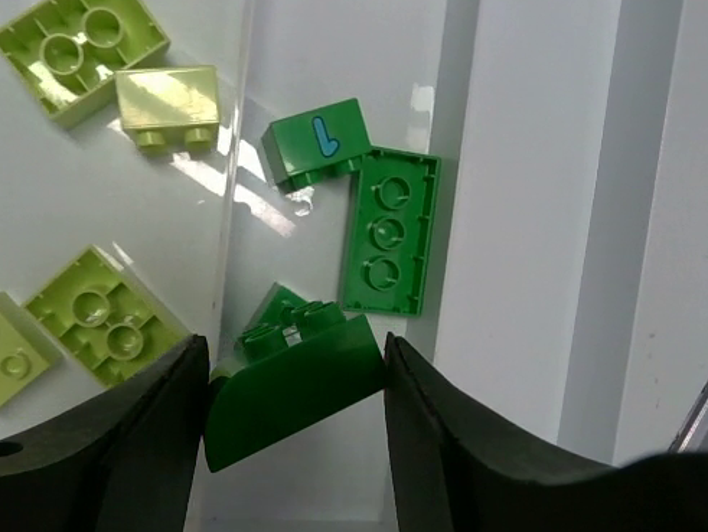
<question>Check which of the point at (417, 469) and the point at (371, 459) is farther from the camera.</question>
<answer>point at (371, 459)</answer>
<question>Tell me the distance from the viewpoint to the point at (175, 473). I need it in metres. Just the number.</question>
<answer>0.106</answer>
<question>I'm trying to figure out if the point at (111, 498) or the point at (124, 404) is closer to the camera. Which?</question>
<answer>point at (111, 498)</answer>
<question>I want to know how far the point at (440, 518) is from the camera. I need it in metres. Just the number.</question>
<answer>0.076</answer>
<question>What's the z-distance of the point at (114, 509) from the camera? I need it in metres. Just the number.</question>
<answer>0.074</answer>
<question>From the point at (111, 498), how far is the point at (124, 404)? I need it in metres. Just the number.</question>
<answer>0.023</answer>
